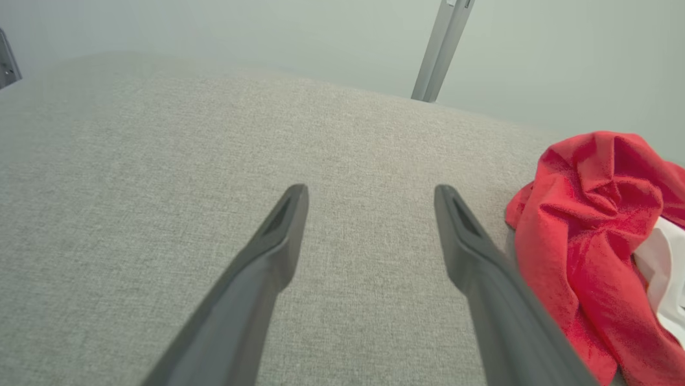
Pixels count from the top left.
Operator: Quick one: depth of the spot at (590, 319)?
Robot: 0.185 metres.
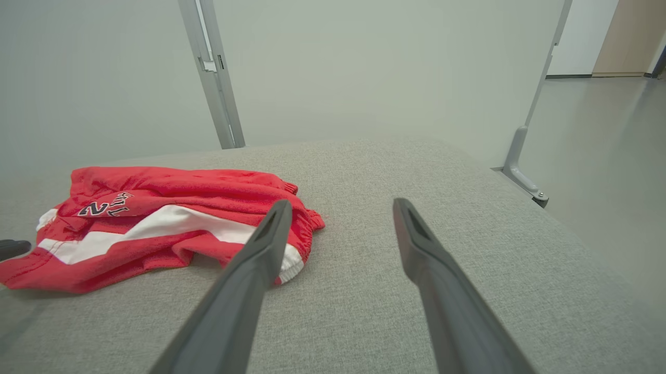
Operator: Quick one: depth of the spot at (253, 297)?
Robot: 0.074 metres.
